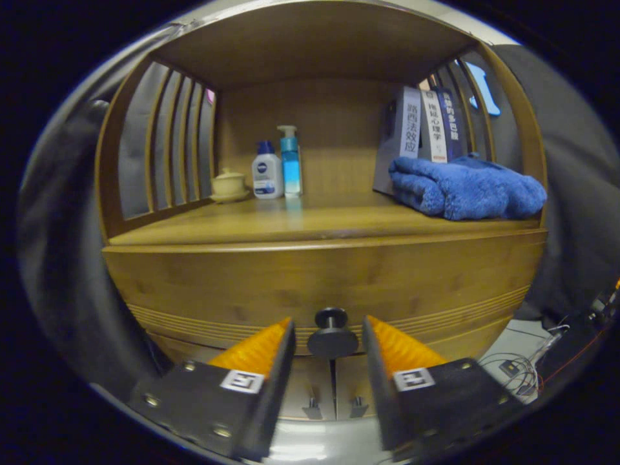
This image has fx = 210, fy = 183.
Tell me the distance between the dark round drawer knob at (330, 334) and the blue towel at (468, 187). 7.1 inches
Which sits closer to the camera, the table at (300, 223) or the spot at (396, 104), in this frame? the table at (300, 223)
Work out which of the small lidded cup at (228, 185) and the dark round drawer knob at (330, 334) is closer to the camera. the dark round drawer knob
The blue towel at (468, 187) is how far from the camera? 5.8 inches
